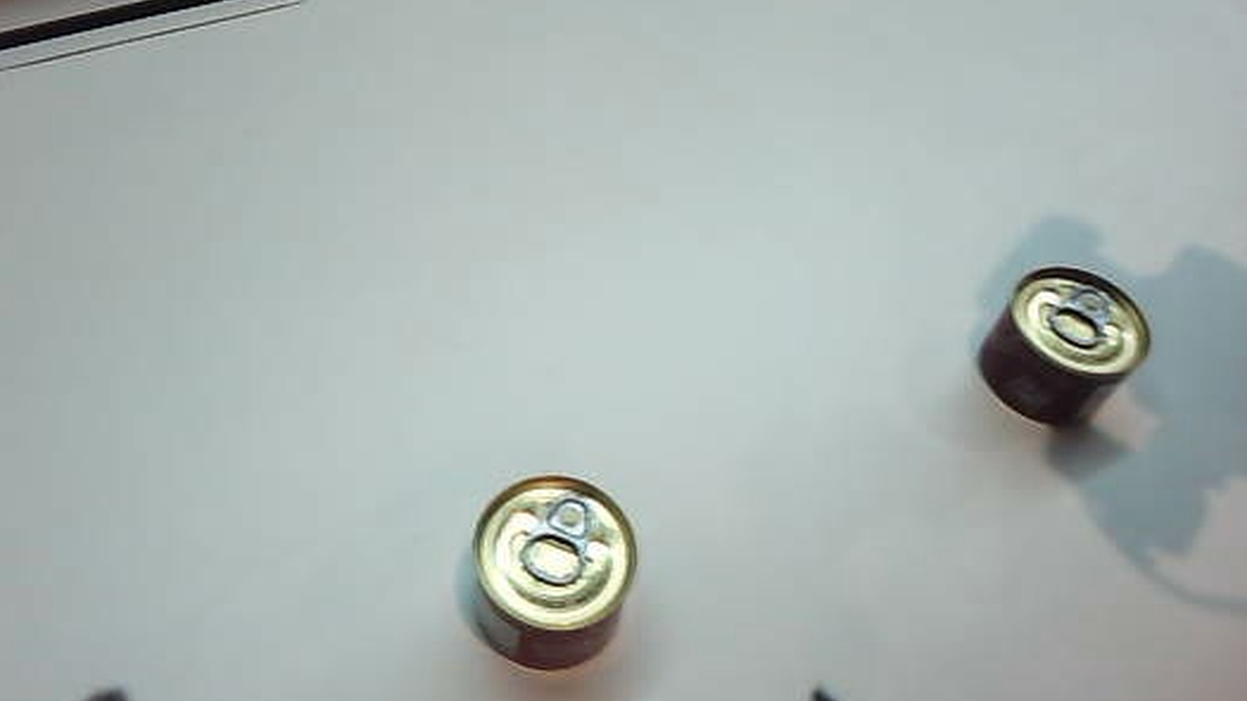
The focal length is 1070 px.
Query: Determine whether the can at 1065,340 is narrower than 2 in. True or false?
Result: False
